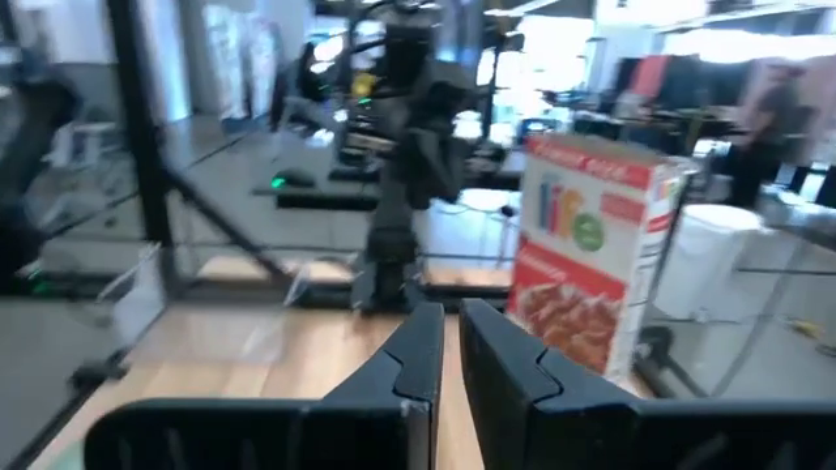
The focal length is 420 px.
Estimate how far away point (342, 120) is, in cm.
40.2
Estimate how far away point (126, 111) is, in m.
0.577
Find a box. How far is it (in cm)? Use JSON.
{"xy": [598, 183], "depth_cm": 50.4}
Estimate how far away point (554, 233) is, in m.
0.576
